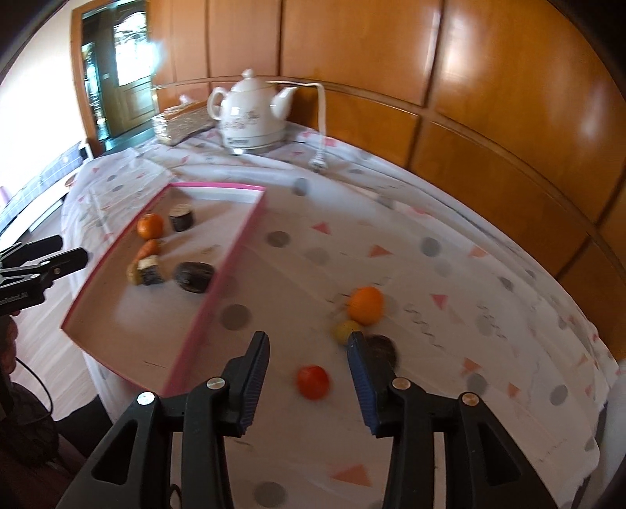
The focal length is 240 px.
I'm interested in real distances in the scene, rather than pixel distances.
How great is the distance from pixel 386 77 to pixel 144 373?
0.58 meters

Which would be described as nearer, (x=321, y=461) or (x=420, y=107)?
(x=321, y=461)

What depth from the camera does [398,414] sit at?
0.212 feet

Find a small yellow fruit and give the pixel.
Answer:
(345, 329)

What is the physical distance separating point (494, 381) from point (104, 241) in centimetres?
61.1

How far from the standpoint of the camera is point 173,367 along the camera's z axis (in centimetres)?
16.8

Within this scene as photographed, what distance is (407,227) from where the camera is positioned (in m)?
0.34

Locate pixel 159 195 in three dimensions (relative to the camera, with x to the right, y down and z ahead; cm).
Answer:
(-25.0, -13.2, 33.5)

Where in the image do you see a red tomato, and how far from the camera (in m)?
(312,382), 0.190 m

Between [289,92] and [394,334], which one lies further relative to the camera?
[289,92]

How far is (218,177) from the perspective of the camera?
409mm

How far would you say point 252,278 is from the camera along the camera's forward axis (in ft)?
0.90

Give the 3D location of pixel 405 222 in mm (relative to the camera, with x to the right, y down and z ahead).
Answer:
(147, -76, 336)

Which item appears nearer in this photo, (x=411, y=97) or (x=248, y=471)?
(x=248, y=471)

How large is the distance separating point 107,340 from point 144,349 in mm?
63

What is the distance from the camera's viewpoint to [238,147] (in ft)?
1.56

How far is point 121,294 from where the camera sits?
24.0cm

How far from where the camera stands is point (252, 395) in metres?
0.08

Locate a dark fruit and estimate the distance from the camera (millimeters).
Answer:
(385,349), 209 millimeters

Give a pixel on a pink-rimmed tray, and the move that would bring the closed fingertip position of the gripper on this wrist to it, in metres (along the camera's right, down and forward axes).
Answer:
(239, 242), offset (-0.083, -0.073, 0.148)

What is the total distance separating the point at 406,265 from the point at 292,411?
0.23m
